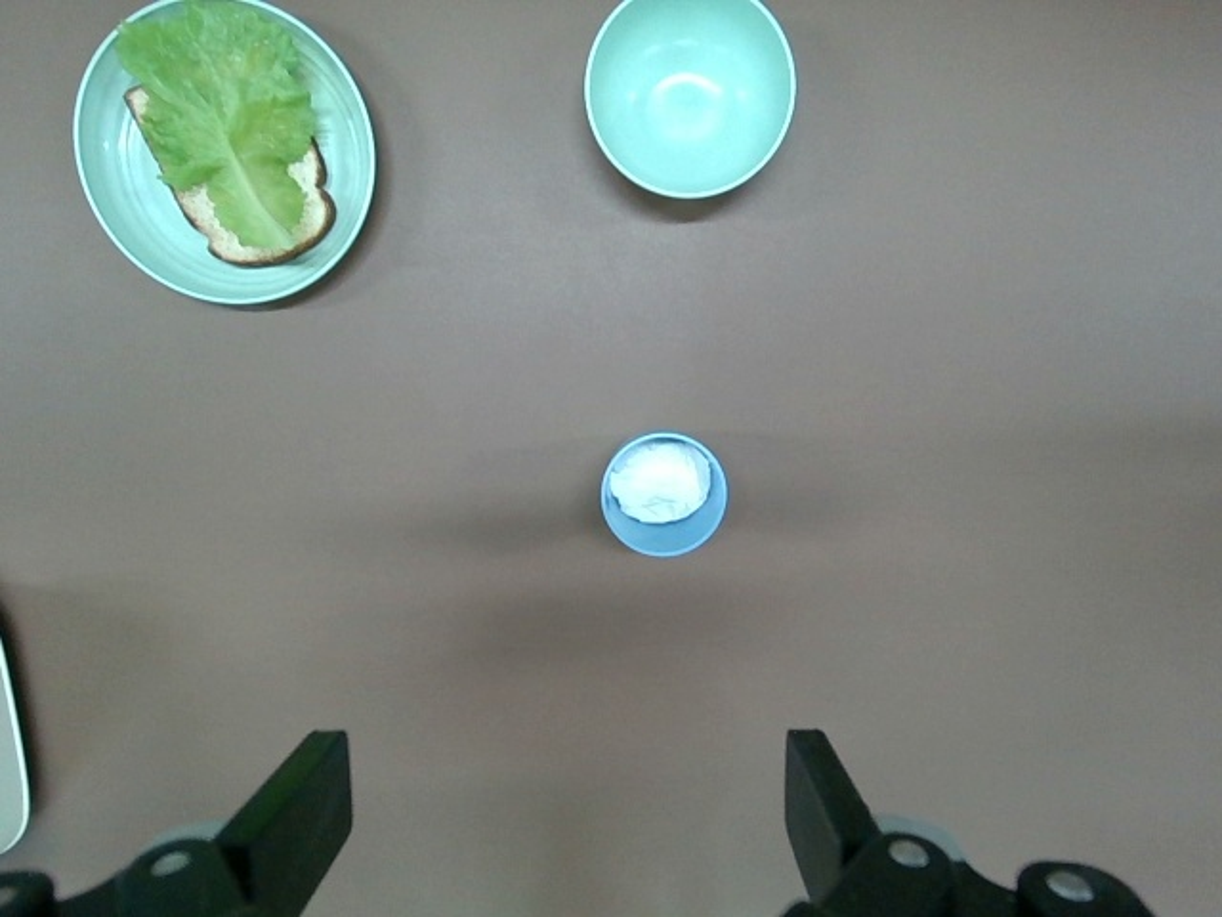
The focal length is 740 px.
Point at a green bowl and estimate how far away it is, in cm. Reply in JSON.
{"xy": [690, 92], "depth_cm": 51.1}
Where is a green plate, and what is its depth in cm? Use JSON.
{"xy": [134, 239], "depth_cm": 51.1}
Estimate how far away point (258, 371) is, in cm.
54.7
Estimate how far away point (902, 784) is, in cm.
61.5
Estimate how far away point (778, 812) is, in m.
0.617
